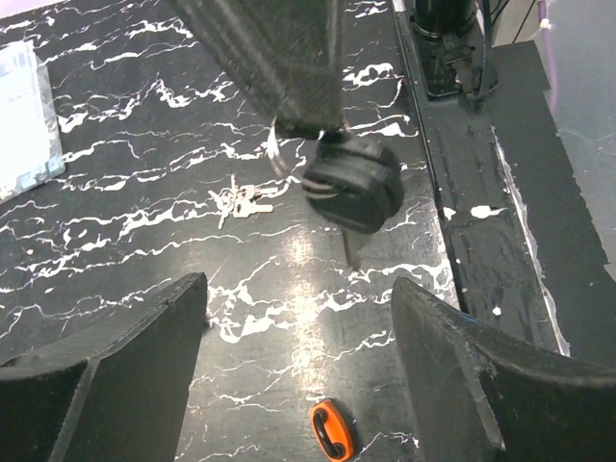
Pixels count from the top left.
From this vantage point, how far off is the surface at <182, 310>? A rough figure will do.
It's 5 inches away.
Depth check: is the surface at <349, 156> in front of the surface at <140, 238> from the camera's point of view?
yes
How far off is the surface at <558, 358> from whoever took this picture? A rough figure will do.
Somewhere near 3 inches.
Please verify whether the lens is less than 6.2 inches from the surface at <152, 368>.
yes
